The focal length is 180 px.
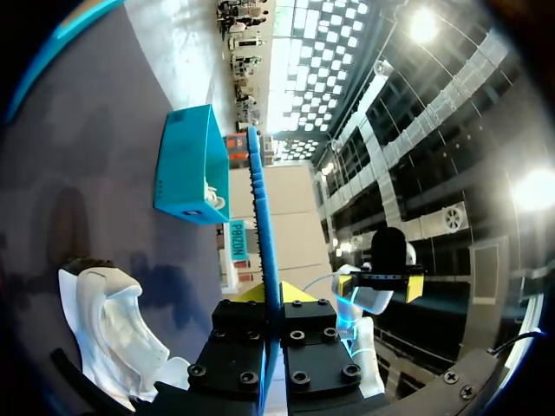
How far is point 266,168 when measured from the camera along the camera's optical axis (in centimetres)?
286.2

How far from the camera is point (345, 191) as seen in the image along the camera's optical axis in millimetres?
7641

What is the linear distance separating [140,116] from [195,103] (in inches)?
125.76

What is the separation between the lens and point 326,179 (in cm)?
910.1

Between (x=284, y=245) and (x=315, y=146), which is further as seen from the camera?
(x=315, y=146)

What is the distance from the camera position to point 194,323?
502 mm

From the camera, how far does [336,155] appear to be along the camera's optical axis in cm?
827.6

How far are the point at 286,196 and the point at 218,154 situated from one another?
2.01 meters

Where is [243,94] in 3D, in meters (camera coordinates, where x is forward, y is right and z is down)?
(6.235, -1.321, -4.754)

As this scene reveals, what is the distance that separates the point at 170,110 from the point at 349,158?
8.17m

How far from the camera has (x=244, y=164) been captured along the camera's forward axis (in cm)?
423.1

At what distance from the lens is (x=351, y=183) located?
724.8cm

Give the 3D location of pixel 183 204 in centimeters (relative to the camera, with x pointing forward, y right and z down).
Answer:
(39.0, -21.6, -2.0)

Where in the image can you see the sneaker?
[113, 337]

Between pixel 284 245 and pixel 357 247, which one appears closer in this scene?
pixel 284 245

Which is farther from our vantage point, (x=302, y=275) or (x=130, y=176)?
(x=302, y=275)

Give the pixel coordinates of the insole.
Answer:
(259, 209)

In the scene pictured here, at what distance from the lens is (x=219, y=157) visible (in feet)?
2.47

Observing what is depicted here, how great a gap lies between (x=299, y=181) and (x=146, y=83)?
2.64m
